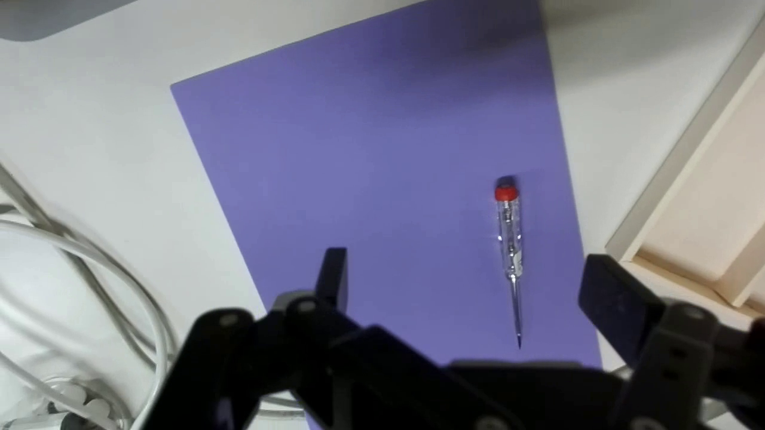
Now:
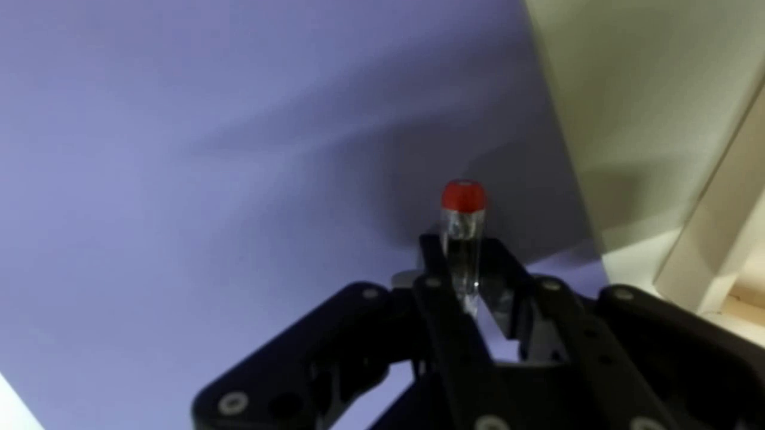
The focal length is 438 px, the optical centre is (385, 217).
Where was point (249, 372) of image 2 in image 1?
on the gripper
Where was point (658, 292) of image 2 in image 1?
[606, 252]
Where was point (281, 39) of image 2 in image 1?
[431, 96]
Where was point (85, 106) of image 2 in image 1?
[323, 117]
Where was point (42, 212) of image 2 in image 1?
[286, 168]
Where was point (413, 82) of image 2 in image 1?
[494, 126]
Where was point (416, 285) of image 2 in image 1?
on the gripper
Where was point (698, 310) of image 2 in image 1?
[620, 260]
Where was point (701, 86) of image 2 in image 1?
[642, 146]
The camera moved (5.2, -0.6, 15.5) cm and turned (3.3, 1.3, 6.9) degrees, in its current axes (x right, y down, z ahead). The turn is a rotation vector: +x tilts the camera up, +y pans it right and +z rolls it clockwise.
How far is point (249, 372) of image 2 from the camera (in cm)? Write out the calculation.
In image 1: it moves with the camera, so can't triangulate
Depth by eye: about 9.0 cm
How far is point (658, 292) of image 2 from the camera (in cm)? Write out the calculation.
In image 1: (606, 252)
Lens distortion: small
With the camera's turn undone = (606, 252) rotated by (-3.3, -1.3, -6.9) degrees = (599, 251)
Parallax in x = 599 - 658 = -59 px
Pixels from centre = 599 - 385 = 214 px
Depth = (focal length * move right - pixels from centre * move ahead) / parallax = (438 * 5.2 - 214 * 15.5) / (-59) = (2277.6 - 3317) / (-59) = -1039.4 / (-59) = 17.6 cm
